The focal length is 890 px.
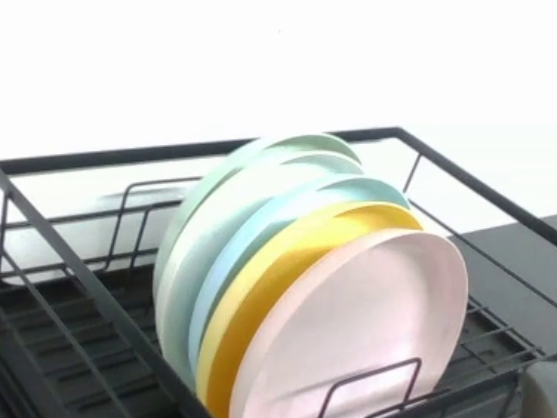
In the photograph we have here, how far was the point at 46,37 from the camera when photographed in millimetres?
577

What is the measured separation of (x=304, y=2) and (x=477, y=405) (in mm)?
341

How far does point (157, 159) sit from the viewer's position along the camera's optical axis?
2.226 ft

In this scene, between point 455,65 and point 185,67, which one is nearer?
point 185,67

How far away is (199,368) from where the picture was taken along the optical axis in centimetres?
51.8

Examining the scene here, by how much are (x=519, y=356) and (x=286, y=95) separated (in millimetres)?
313

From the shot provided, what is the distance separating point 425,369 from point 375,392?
0.045m

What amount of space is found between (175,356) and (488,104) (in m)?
0.494

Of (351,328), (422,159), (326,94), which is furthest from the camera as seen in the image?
(422,159)

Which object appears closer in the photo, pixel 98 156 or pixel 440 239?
pixel 440 239

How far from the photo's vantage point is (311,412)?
53.0 centimetres

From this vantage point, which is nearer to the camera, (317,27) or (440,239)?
(440,239)

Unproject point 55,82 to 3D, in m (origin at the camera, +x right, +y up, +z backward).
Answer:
(-0.150, 0.086, -0.598)

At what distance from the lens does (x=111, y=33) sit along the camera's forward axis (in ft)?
1.976

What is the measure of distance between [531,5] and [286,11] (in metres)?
0.302

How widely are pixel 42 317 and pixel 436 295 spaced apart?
30.0cm

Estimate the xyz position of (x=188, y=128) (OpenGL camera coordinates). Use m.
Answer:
(-0.069, 0.062, -0.686)

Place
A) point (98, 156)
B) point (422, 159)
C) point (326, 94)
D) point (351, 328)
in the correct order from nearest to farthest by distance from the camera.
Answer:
point (351, 328), point (98, 156), point (326, 94), point (422, 159)

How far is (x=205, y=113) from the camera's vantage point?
2.257ft

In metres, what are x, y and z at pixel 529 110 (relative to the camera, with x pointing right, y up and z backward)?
(0.266, 0.105, -0.966)

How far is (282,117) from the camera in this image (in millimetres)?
741

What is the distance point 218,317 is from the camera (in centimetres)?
50.5

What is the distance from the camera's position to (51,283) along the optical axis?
2.305 feet
